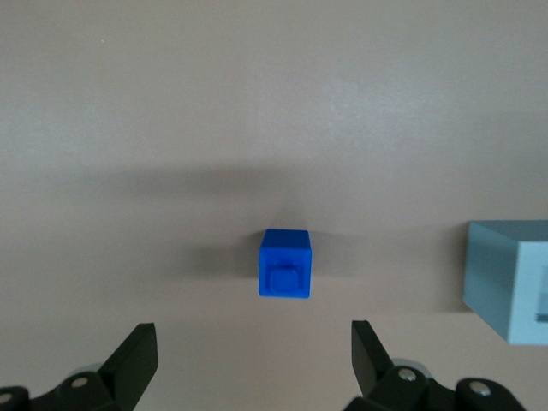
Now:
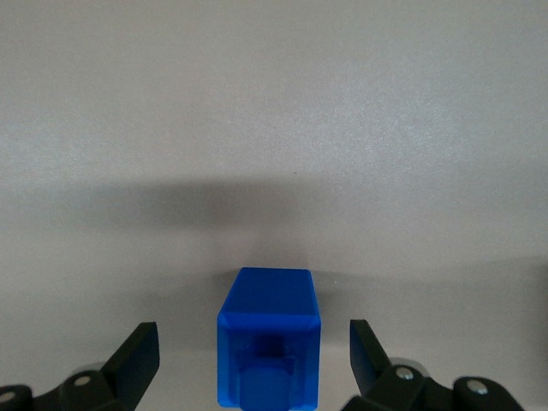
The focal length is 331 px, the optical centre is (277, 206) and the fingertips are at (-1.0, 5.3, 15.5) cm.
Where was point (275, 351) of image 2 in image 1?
[288, 266]
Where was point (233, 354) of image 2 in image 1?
[268, 266]
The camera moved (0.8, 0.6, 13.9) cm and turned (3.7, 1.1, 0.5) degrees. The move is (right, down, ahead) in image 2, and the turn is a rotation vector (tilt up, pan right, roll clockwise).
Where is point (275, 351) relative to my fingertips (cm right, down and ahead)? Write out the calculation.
Same point in image 1: (288, 266)
Lens distortion: small
Corrected for the turn = (288, 266) rotated by (-3.7, -1.1, -0.5) degrees = (282, 288)
Parallax in y = 288 - 351 = -63 px
Pixels from centre = 288 - 206 = 82 px
Depth = (focal length · move down - pixels from centre · move ahead) / parallax = (331 · 0.6 - 82 · 13.9) / (-63) = (198.6 - 1139.8) / (-63) = -941.2 / (-63) = 14.9 cm
Right of the camera = (x - centre x) · depth / focal length = (275 - 277) · 14.9 / 331 = -0.1 cm
Down from the camera = (y - centre y) · depth / focal length = (351 - 206) · 14.9 / 331 = 6.5 cm
From the fingertips = (right, down, depth) - fingertips = (-0.1, 6.5, 14.9) - (-1.0, 5.3, 15.5) = (0.9, 1.2, -0.6) cm
Between the fingers? maybe
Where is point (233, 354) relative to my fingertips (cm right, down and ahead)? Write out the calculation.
Same point in image 1: (268, 266)
Lens distortion: small
Corrected for the turn = (268, 266) rotated by (-3.7, -1.1, -0.5) degrees = (262, 289)
Parallax in y = 289 - 354 = -65 px
Pixels from centre = 289 - 206 = 83 px
Depth = (focal length · move down - pixels from centre · move ahead) / parallax = (331 · 0.6 - 83 · 13.9) / (-65) = (198.6 - 1153.7) / (-65) = -955.1 / (-65) = 14.7 cm
Right of the camera = (x - centre x) · depth / focal length = (233 - 277) · 14.7 / 331 = -2.0 cm
Down from the camera = (y - centre y) · depth / focal length = (354 - 206) · 14.7 / 331 = 6.6 cm
From the fingertips = (right, down, depth) - fingertips = (-2.0, 6.6, 14.7) - (-1.0, 5.3, 15.5) = (-1.0, 1.3, -0.8) cm
Between the fingers? maybe
